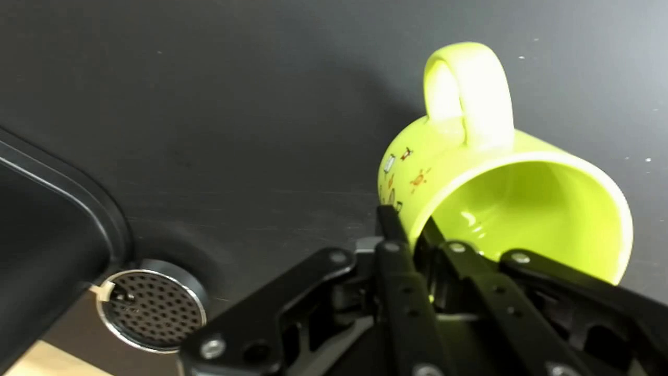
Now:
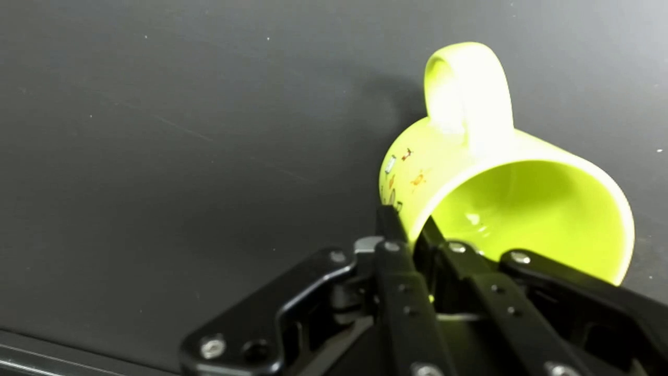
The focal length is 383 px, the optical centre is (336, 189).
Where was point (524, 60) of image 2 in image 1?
out of view
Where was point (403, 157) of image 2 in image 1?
moved
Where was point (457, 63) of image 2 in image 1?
moved
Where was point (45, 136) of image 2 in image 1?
out of view
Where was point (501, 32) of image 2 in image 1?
out of view
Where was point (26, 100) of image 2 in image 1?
out of view
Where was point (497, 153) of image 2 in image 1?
moved
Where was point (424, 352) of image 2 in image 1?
on the gripper
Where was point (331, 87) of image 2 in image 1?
out of view
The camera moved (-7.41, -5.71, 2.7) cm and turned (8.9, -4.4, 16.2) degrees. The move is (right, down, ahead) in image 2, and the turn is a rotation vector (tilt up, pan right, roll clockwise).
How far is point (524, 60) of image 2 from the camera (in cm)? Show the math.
Same point in image 1: out of view, so can't triangulate
Estimated depth ≈ 21.2 cm
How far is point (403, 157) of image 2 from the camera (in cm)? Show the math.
Same point in image 1: it moved, so can't triangulate
Estimated depth ≈ 18.6 cm
